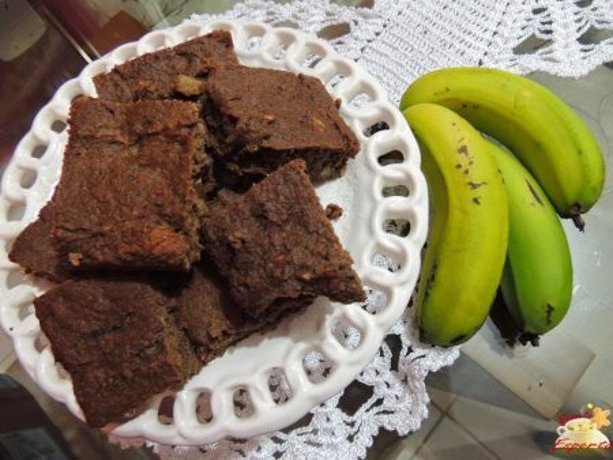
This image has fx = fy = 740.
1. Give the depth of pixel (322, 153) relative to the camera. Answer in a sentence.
Pixel (322, 153) sits about 39.4 centimeters away.
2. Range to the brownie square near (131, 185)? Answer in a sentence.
I'd say 37.4 centimeters.
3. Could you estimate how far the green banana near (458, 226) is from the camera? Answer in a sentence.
It's 39.6 centimeters away.
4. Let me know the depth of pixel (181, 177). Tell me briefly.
About 37.2 centimeters.
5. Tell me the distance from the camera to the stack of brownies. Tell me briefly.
About 36.8 centimeters from the camera.
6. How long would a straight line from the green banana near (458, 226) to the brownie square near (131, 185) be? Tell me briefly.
Around 17.3 centimeters.
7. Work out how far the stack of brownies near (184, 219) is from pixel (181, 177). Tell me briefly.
Around 2.2 centimeters, point to point.
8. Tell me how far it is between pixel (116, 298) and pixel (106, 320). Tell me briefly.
Around 1.2 centimeters.
